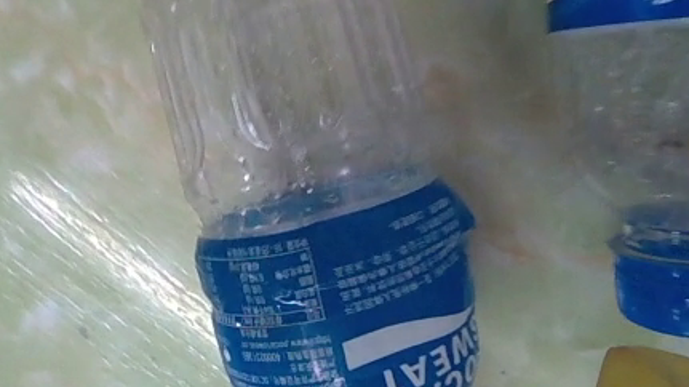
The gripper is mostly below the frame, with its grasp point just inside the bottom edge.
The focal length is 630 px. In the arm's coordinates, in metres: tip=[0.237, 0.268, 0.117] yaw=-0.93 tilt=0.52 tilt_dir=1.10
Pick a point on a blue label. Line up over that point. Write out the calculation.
Blue label: pixel (349, 331)
Where the gripper would land: (325, 325)
Offset right in the picture ≈ 0.005 m
Offset up in the picture ≈ -0.001 m
Picture right, in the arm's axes = (cos(yaw), sin(yaw)) = (cos(-0.93), sin(-0.93)) = (0.598, -0.802)
Picture up, in the arm's axes = (-sin(yaw), cos(yaw)) = (0.802, 0.598)
Move = offset right × picture right + offset up × picture up = 0.005 × (0.598, -0.802) + (-0.001) × (0.802, 0.598) = (0.002, -0.005) m
New position = tip + move = (0.237, 0.268) + (0.002, -0.005) = (0.239, 0.263) m
Distance to move = √(0.002² + (-0.005)²) = 0.005 m
Lined up before the move (within 0.02 m)? 0.005 < 0.02, so yes
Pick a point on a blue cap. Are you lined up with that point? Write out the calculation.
Blue cap: pixel (675, 296)
Where the gripper would land: (325, 325)
Offset right in the picture ≈ 0.074 m
Offset up in the picture ≈ 0.001 m
Picture right, in the arm's axes = (cos(yaw), sin(yaw)) = (cos(-0.93), sin(-0.93)) = (0.598, -0.802)
Picture up, in the arm's axes = (-sin(yaw), cos(yaw)) = (0.802, 0.598)
Move = offset right × picture right + offset up × picture up = 0.074 × (0.598, -0.802) + 0.001 × (0.802, 0.598) = (0.045, -0.059) m
New position = tip + move = (0.237, 0.268) + (0.045, -0.059) = (0.282, 0.209) m
Distance to move = √(0.045² + (-0.059)²) = 0.074 m
Lined up (within 0.02 m)? 0.074 ≥ 0.02, so no
